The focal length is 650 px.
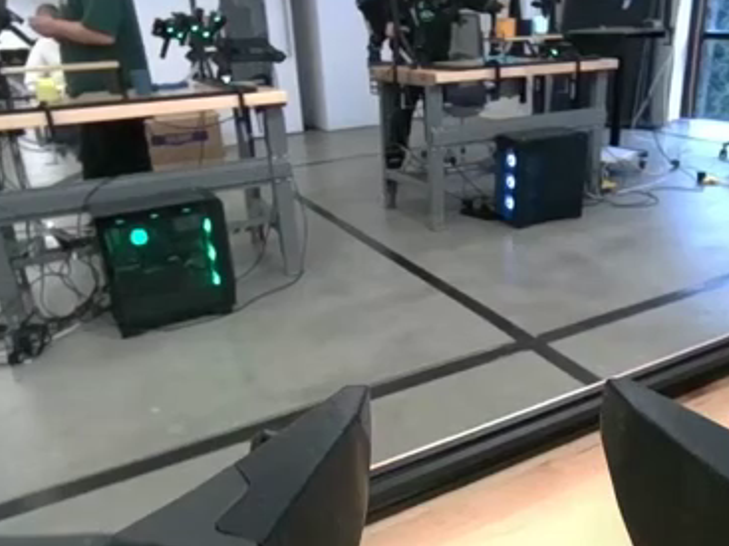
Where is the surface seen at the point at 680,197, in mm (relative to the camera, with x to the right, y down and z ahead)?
(1975, -474, 3874)

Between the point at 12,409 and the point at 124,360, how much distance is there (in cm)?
38.3

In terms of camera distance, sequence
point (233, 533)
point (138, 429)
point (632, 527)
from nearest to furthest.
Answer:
point (233, 533), point (632, 527), point (138, 429)

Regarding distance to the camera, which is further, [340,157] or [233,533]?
[340,157]

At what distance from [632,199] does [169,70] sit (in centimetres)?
271.8

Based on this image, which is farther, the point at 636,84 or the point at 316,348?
the point at 636,84

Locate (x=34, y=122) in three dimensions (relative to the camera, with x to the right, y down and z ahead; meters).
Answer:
(-1.161, -0.532, 2.406)

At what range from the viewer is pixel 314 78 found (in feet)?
19.256

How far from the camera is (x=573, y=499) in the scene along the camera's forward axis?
0.339 meters

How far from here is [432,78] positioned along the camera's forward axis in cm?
325.9

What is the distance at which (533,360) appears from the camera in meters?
2.139

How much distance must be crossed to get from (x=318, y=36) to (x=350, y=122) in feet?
2.525

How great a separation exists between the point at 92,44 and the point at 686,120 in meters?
4.665

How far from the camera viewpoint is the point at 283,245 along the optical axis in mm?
2962

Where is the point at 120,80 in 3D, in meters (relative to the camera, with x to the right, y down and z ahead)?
(-0.972, -0.770, 2.704)

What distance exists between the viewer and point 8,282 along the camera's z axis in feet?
8.319

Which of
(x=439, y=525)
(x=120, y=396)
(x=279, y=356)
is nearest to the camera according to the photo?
(x=439, y=525)

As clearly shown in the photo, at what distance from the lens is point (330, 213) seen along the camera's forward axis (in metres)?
3.994

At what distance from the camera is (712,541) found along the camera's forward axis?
67 mm

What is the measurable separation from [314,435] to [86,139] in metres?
3.089

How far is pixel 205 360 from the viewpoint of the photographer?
2.323 meters

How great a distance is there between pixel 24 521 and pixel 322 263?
5.980 feet

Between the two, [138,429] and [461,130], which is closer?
[138,429]
